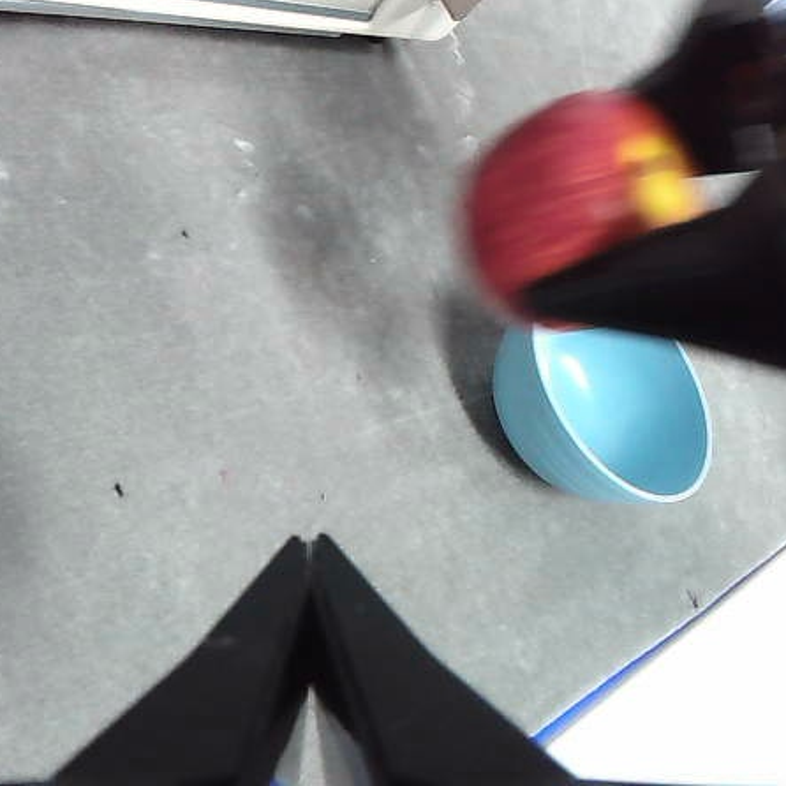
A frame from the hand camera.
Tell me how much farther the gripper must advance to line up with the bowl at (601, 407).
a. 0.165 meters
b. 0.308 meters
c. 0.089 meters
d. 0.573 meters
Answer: b
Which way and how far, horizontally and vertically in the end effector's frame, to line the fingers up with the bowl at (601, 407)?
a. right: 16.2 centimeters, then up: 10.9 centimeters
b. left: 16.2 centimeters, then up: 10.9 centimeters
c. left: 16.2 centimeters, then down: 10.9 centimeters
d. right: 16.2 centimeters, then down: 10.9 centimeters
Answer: d
